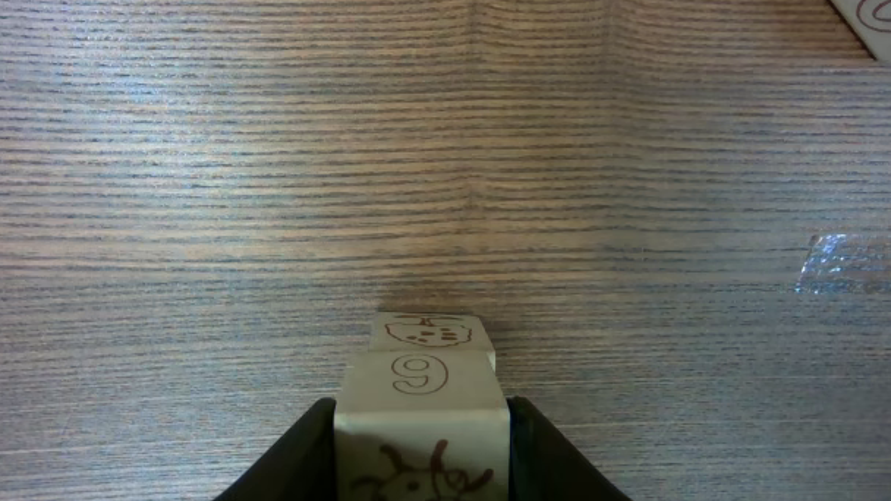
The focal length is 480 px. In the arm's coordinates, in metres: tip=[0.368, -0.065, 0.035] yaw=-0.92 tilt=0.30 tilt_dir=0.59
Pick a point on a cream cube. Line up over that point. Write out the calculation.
Cream cube: pixel (422, 428)
Going straight down, the gripper lands at: (421, 423)
Gap right in the picture ≈ 0.000 m
Gap up in the picture ≈ 0.007 m
Picture right, in the arm's axes = (cos(yaw), sin(yaw)) = (cos(-0.92), sin(-0.92)) = (0.606, -0.796)
Picture up, in the arm's axes = (-sin(yaw), cos(yaw)) = (0.796, 0.606)
Move = gap right × picture right + gap up × picture up = 0.000 × (0.606, -0.796) + 0.007 × (0.796, 0.606) = (0.006, 0.004) m
New position = tip + move = (0.368, -0.065) + (0.006, 0.004) = (0.374, -0.061) m
Length of the move = √(0.006² + 0.004²) = 0.007 m
Lined up before moving (within 0.02 m)? 0.007 < 0.02, so yes
